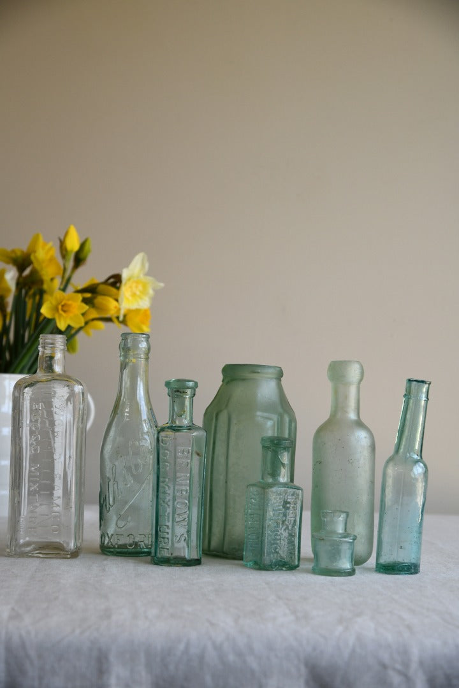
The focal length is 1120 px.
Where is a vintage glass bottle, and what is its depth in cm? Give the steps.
Position in the image: (48, 458)
Endpoints: (44, 555), (52, 334)
Apparent span = √((52 − 44)² + (555 − 334)²) = 221 px
Real span ≈ 18.2 cm
Distance from the camera = focal length × real span / apparent span = 1120 × 18.2 / 221 = 92.2 cm
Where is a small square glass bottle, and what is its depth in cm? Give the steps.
Position in the image: (179, 481)
Endpoints: (178, 566), (183, 379)
Apparent span = √((183 − 178)² + (566 − 379)²) = 187 px
Real span ≈ 15.0 cm
Distance from the camera = focal length × real span / apparent span = 1120 × 15.0 / 187 = 89.8 cm
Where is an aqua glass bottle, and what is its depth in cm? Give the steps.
Position in the image: (130, 458)
Endpoints: (123, 555), (134, 334)
Apparent span = √((134 − 123)² + (555 − 334)²) = 221 px
Real span ≈ 18.9 cm
Distance from the camera = focal length × real span / apparent span = 1120 × 18.9 / 221 = 95.8 cm
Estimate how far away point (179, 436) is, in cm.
90.8
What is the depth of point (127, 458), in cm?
95.5
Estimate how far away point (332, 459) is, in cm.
93.4
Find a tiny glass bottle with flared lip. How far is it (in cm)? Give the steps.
Position in the image: (274, 512)
Endpoints: (271, 569), (276, 436)
Apparent span = √((276 − 271)² + (569 − 436)²) = 133 px
Real span ≈ 10.7 cm
Distance from the camera = focal length × real span / apparent span = 1120 × 10.7 / 133 = 90.1 cm
